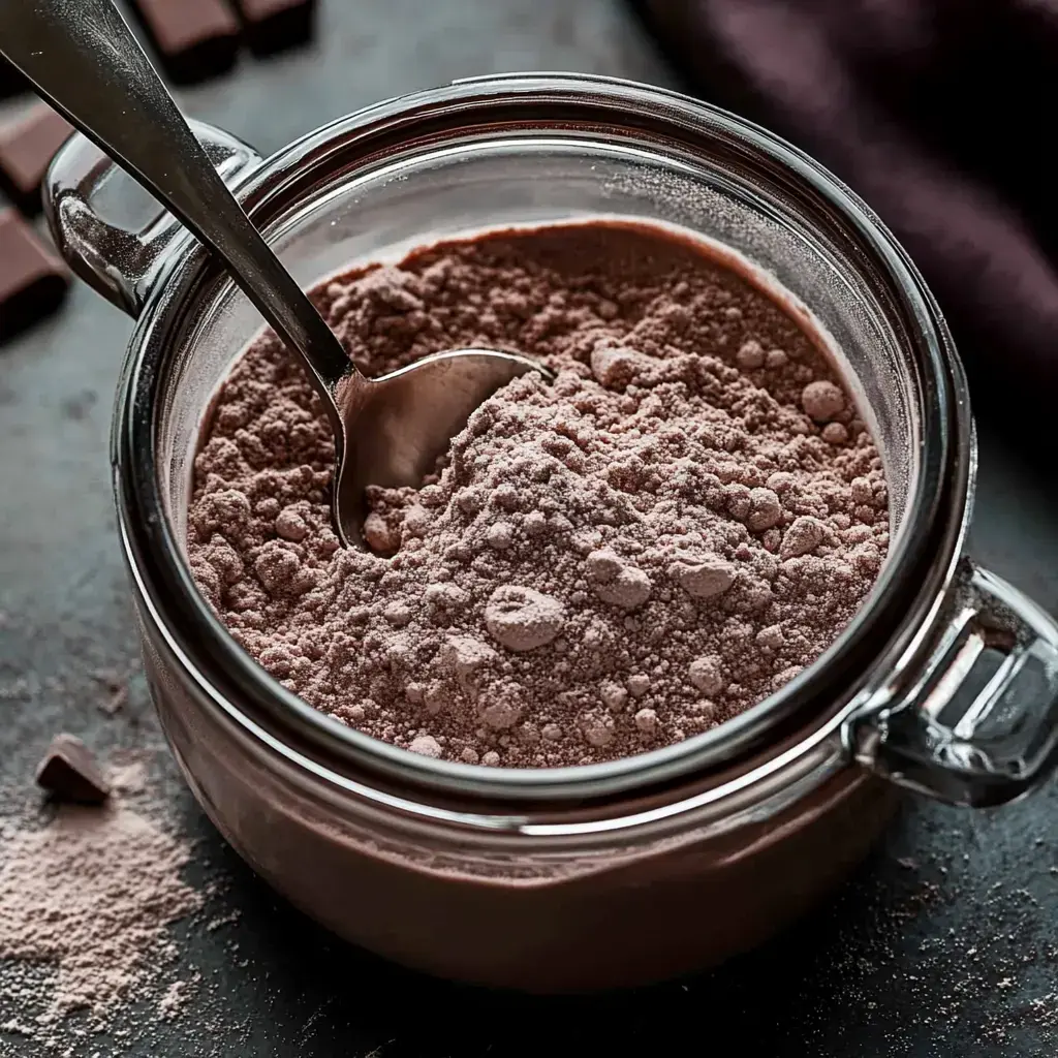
(1) How wide does the jar handle at (123, 214) measure?
(A) 0.066 m
(B) 0.031 m
Solution: B
(2) Give me the width of the chocolate piece at (72, 773), please.
Solution: 0.012 m.
(3) How wide is the pile of cocoa powder at (553, 508) where the fingers would close on it?
(A) 0.096 m
(B) 0.065 m
(C) 0.140 m
(D) 0.206 m
Solution: A
(4) At what distance from the camera does the chocolate piece at (72, 773) appear?
(A) 0.608 m
(B) 0.376 m
Solution: B
